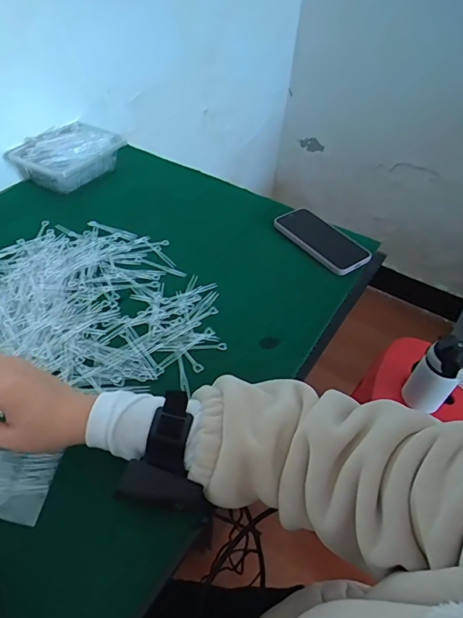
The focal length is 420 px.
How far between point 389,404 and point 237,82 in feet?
3.243

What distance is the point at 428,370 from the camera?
2.508ft

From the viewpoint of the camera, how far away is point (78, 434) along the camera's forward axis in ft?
1.235

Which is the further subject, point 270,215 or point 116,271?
point 270,215

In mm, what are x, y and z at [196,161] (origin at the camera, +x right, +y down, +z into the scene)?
(-104, -432, 1246)

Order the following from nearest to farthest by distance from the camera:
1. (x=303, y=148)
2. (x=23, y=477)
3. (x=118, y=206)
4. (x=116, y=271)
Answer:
(x=23, y=477), (x=116, y=271), (x=118, y=206), (x=303, y=148)

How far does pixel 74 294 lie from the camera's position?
1.858 feet

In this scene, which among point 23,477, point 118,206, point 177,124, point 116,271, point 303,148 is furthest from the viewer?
point 303,148

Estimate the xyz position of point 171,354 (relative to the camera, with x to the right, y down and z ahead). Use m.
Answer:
(-0.073, 0.055, 0.514)

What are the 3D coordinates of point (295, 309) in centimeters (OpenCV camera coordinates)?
(10.1, 0.1, 66.3)

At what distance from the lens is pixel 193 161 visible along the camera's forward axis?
1.239 meters

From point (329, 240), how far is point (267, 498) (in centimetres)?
42.0

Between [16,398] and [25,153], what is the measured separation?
51.6 centimetres

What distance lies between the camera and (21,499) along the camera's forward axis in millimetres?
380

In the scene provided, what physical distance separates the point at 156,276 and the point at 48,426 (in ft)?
0.944

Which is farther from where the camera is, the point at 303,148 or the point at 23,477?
the point at 303,148

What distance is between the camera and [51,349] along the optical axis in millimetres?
497

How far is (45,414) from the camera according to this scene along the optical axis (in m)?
0.366

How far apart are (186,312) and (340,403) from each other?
245 mm

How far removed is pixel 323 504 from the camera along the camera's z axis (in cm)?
33.5

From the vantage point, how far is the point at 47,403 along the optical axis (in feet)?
1.206

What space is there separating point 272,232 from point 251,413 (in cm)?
39.9

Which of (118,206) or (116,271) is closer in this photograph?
(116,271)
